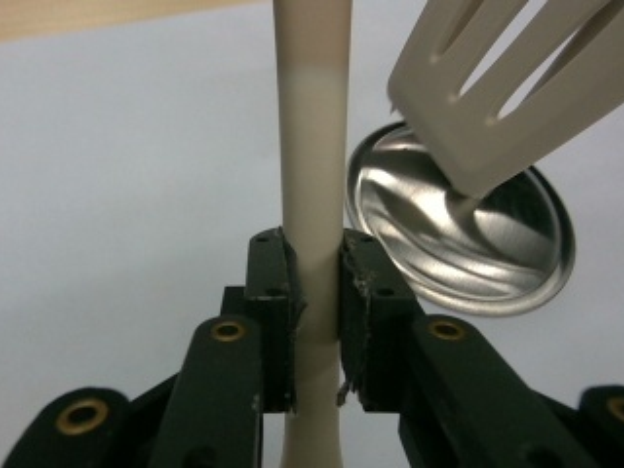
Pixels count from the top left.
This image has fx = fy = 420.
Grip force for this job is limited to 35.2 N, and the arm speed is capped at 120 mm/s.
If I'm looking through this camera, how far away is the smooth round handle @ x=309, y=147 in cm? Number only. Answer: 9.0
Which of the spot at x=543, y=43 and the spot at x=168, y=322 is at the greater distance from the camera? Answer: spot at x=168, y=322
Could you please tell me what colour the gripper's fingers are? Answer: Black
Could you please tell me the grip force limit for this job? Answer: 35.2 N
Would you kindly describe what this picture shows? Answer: A black gripper holds a pale beige rod upright in front of a white surface, with a slotted beige utensil head and a shiny round metal object to the right.
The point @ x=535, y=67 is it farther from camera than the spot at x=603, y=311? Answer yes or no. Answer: no
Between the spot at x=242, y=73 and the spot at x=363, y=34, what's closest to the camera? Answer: spot at x=242, y=73
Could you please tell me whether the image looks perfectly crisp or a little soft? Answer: A little soft
